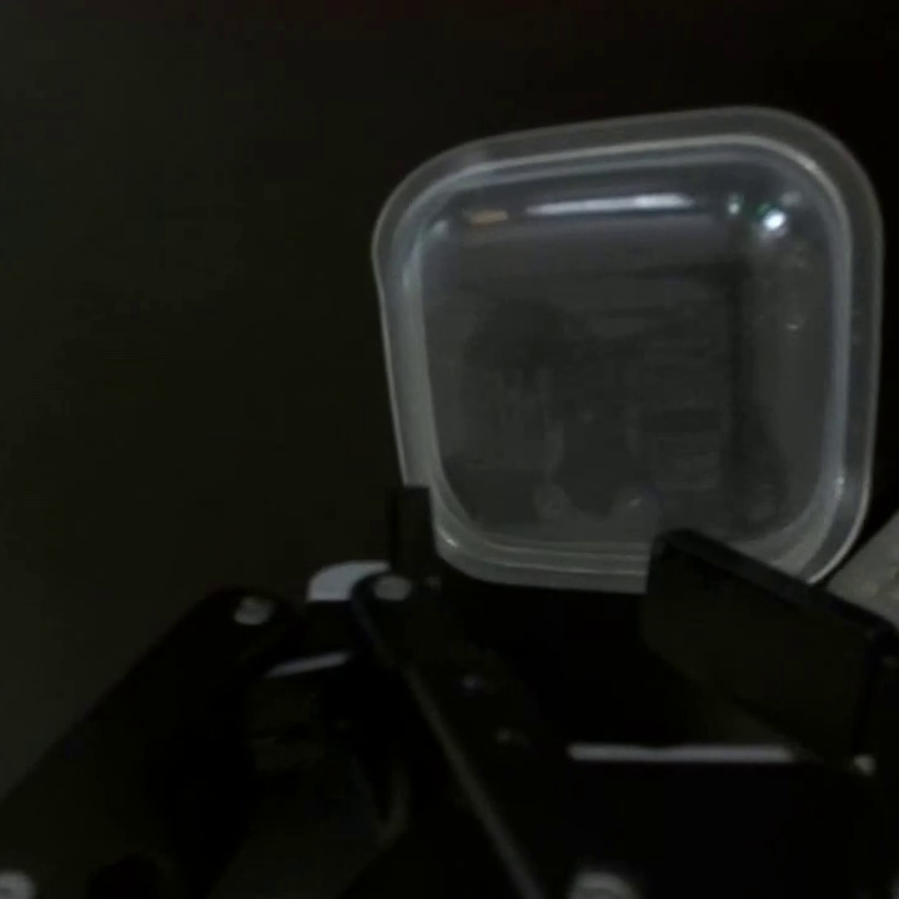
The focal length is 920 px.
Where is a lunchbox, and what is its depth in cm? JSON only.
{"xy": [627, 348], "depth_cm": 18.1}
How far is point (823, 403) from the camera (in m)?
0.17
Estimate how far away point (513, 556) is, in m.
0.20
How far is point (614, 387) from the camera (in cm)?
18.5
